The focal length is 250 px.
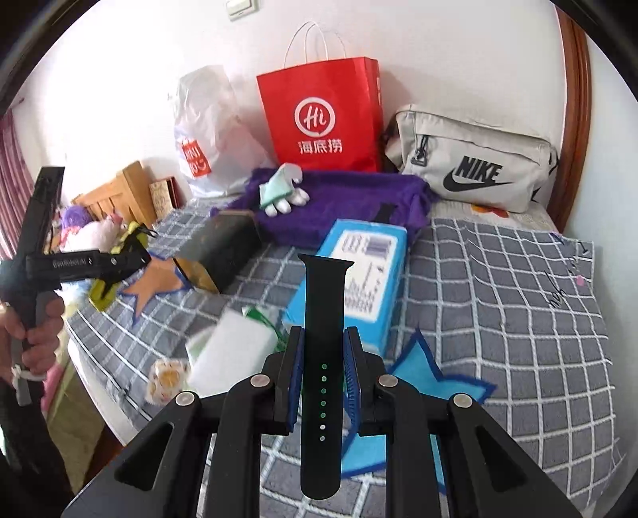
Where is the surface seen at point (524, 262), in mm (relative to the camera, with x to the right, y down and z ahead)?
(310, -14, 286)

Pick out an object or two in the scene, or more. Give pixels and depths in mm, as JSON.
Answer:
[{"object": "black watch strap", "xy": [323, 351], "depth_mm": 108}, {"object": "blue tissue pack", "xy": [367, 271], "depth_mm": 237}, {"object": "dark tin", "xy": [223, 251], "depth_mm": 313}, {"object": "white sponge", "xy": [235, 355], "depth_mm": 185}]

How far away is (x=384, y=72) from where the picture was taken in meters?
0.401

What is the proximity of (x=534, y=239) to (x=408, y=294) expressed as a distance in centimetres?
29.0

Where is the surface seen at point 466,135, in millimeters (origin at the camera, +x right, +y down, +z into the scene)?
(259, -247, 342)

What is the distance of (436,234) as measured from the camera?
1.154 feet

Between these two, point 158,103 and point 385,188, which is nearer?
point 385,188

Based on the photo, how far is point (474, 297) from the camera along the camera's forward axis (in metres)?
0.250

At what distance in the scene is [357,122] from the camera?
403 millimetres

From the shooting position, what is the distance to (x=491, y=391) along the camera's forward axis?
172 mm

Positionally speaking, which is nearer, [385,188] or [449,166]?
[449,166]

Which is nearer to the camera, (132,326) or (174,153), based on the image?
(132,326)

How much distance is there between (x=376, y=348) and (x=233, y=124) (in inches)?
20.71

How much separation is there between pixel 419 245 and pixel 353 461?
292 millimetres

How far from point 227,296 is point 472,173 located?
1.510 ft

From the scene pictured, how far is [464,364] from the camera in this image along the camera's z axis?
19.6 centimetres

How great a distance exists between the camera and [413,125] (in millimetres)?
387

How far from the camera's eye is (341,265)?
0.127 m
